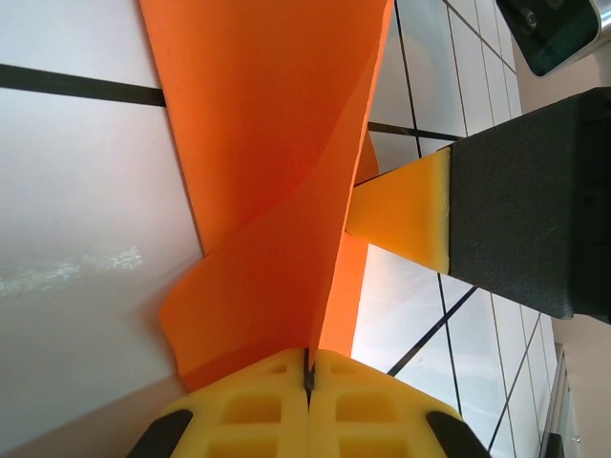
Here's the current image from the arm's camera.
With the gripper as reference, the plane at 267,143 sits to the left.
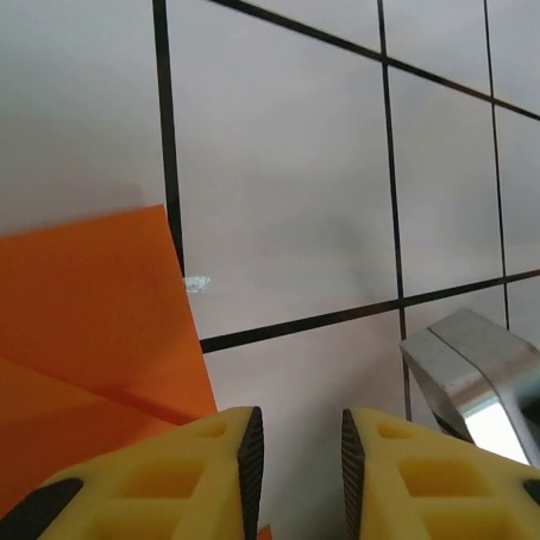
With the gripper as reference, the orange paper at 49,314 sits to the left.
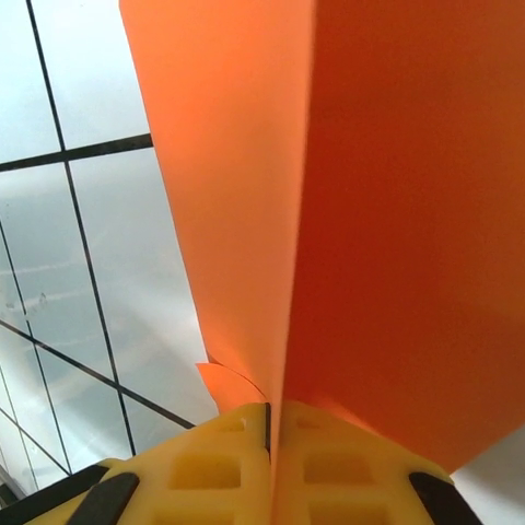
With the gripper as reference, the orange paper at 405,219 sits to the right.
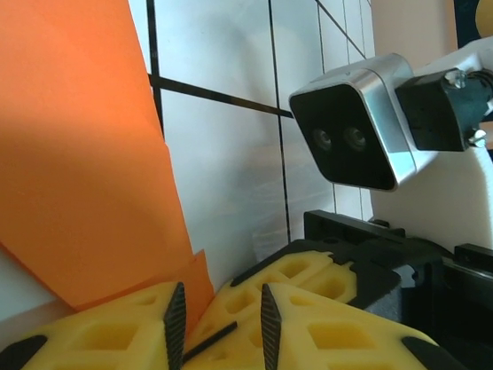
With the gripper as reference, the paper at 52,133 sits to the left.
